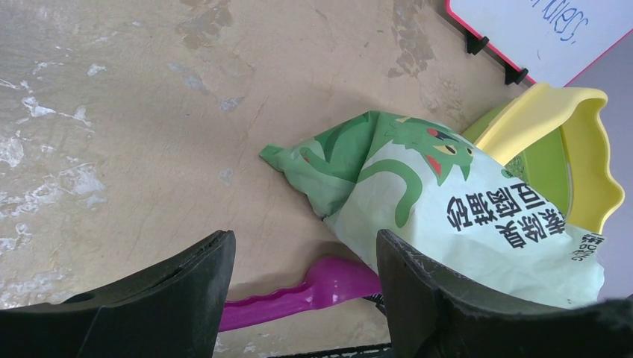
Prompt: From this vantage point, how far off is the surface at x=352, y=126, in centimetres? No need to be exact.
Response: 32 centimetres.

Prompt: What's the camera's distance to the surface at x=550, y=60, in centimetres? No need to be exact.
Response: 61 centimetres.

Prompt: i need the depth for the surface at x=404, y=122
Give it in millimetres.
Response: 309 millimetres.

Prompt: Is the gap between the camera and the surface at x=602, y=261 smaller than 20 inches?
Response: No.

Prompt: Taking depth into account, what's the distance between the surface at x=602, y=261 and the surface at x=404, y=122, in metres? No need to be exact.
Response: 0.66 metres.

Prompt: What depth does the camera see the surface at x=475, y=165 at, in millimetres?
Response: 291 millimetres.

